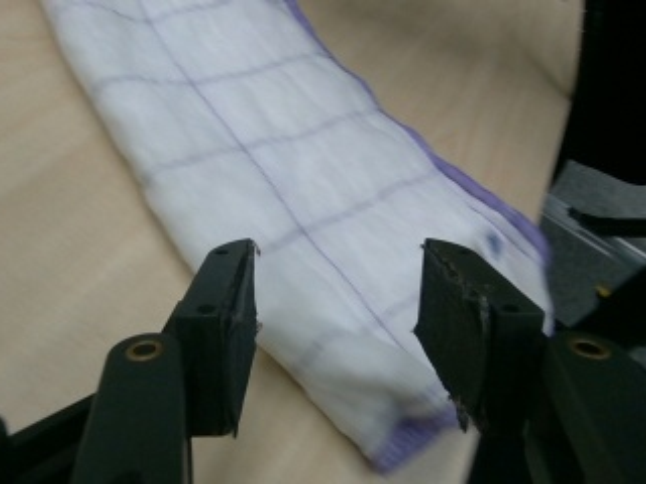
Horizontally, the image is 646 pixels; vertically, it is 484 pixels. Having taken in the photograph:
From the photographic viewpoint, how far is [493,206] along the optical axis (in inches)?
8.84

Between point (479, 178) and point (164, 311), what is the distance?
0.173 metres

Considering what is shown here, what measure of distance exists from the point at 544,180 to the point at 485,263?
0.634ft

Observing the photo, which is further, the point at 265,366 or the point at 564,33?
the point at 564,33

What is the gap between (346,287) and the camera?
0.175 meters

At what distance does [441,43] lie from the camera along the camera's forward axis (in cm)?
29.4

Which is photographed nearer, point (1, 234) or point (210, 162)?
point (1, 234)

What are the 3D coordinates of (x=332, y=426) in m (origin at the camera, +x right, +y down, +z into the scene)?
(0.003, 0.062, 0.147)

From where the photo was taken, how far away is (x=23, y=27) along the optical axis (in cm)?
18.8

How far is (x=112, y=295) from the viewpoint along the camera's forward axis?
14.4cm

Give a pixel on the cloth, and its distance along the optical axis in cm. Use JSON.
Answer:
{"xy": [301, 182], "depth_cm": 19.5}

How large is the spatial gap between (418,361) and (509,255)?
79 millimetres

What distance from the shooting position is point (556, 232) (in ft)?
3.636

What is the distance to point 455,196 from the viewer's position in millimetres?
222

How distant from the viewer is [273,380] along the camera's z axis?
148 millimetres

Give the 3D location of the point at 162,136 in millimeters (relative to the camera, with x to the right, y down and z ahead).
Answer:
(-68, -45, 183)

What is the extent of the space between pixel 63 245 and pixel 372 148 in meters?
0.144

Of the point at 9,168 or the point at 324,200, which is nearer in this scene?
the point at 9,168
